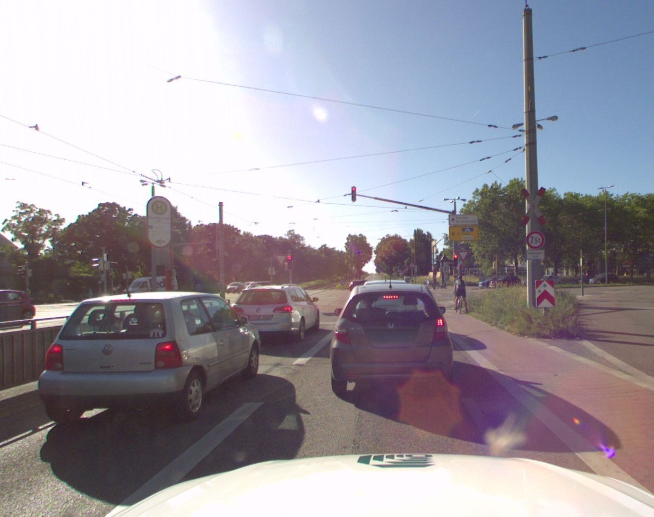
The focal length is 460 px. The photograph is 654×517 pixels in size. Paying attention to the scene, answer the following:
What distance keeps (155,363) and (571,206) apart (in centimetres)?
8175

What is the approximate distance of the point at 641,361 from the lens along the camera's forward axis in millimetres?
7692

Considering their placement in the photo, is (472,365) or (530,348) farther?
(530,348)

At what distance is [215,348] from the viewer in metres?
5.93

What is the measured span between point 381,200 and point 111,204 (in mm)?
54616

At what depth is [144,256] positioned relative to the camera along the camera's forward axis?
66.8 meters

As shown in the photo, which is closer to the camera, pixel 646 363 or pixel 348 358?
pixel 348 358

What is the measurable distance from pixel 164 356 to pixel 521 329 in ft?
32.7

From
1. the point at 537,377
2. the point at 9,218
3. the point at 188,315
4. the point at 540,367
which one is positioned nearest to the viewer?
the point at 188,315

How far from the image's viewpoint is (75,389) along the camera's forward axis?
4.94m

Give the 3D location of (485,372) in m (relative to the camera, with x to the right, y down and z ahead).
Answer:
(2.66, 1.87, 7.24)

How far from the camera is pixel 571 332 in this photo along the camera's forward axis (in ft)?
37.0

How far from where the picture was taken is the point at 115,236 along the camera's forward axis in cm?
6921

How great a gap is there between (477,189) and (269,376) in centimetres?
7307

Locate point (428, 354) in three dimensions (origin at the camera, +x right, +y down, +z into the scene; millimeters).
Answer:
(1349, 1238, 5776)

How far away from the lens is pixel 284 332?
1143 centimetres

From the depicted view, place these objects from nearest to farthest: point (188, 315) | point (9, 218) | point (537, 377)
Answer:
1. point (188, 315)
2. point (537, 377)
3. point (9, 218)

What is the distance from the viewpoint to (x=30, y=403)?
6.38 metres

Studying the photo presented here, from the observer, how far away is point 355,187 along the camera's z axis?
2720 centimetres

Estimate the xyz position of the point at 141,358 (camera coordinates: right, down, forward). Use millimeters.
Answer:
(-1938, 1076, 5197)

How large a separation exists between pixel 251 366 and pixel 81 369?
2.70m

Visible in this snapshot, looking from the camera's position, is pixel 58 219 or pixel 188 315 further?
pixel 58 219

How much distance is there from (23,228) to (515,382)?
246 ft
